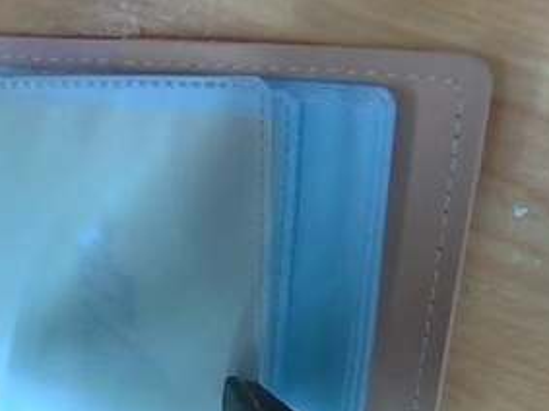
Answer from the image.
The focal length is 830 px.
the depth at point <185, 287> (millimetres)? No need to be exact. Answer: The camera is 145 mm from point <185, 287>.
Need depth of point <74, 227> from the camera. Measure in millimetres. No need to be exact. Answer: Roughly 143 mm.
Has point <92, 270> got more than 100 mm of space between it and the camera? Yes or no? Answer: Yes
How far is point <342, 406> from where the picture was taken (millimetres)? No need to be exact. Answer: Somewhere near 152 mm.
